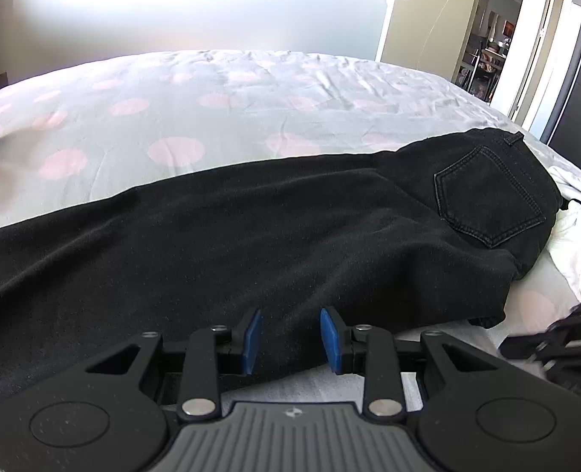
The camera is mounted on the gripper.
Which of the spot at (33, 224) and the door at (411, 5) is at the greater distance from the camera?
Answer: the door at (411, 5)
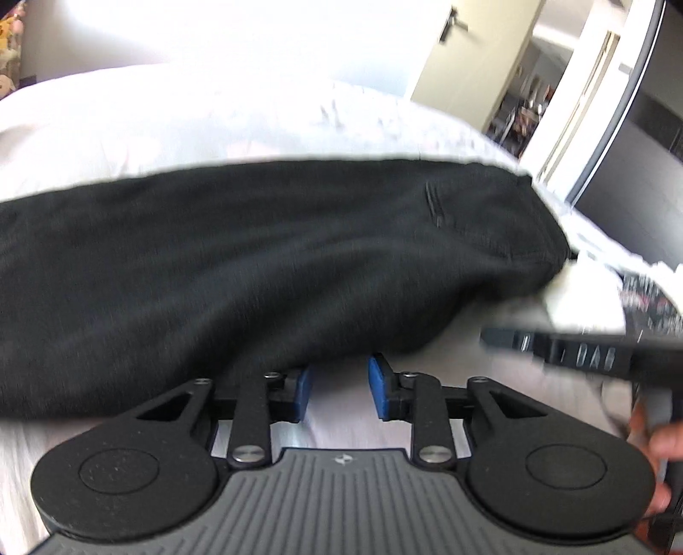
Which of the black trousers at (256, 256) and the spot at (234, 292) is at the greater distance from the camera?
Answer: the black trousers at (256, 256)
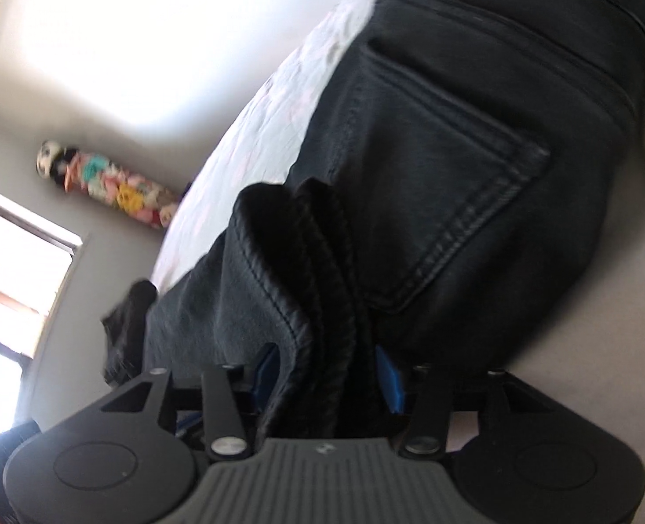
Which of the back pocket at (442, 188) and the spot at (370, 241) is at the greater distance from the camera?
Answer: the spot at (370, 241)
